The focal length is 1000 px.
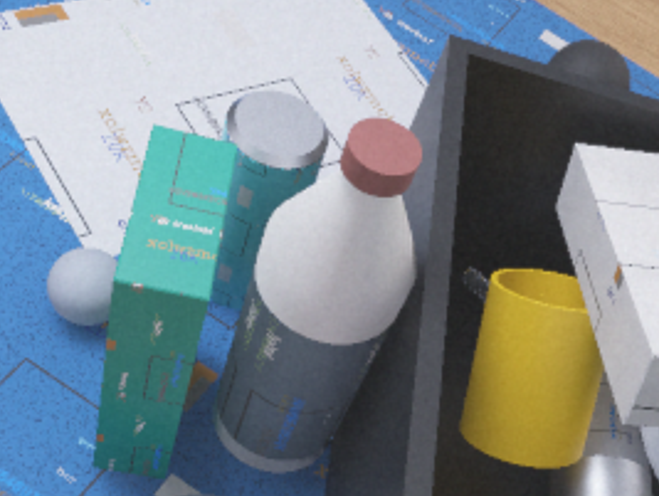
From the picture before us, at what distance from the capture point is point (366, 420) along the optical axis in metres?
0.47

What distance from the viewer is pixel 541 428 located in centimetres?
48.9

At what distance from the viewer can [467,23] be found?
823 millimetres

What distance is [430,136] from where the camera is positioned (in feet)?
1.65

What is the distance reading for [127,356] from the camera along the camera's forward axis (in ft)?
1.41
